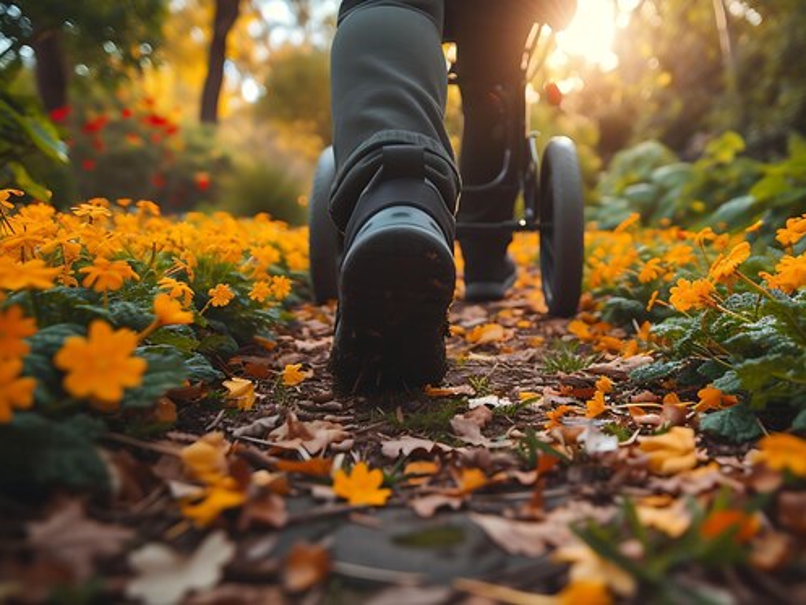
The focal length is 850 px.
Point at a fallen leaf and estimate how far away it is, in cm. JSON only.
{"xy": [77, 537], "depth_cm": 47.9}
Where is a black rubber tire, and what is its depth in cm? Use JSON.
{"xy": [561, 227], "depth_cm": 116.3}
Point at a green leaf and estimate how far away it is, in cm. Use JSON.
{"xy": [156, 375], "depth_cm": 59.8}
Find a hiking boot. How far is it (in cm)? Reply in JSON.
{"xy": [394, 289], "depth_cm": 69.4}
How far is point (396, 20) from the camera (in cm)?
78.1
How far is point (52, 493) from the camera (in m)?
0.509
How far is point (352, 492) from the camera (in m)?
0.580
